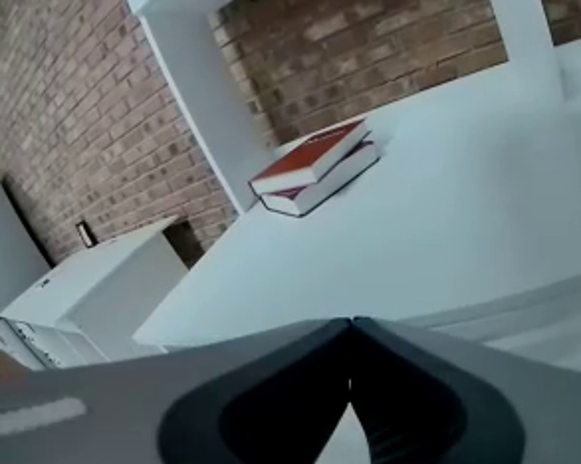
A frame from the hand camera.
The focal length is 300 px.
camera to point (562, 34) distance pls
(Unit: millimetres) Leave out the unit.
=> 450
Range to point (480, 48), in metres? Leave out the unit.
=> 0.557
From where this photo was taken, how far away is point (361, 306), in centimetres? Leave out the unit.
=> 28.3
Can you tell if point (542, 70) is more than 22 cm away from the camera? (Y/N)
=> Y
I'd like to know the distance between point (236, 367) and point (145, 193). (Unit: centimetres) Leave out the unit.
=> 134.1
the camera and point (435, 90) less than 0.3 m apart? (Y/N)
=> N
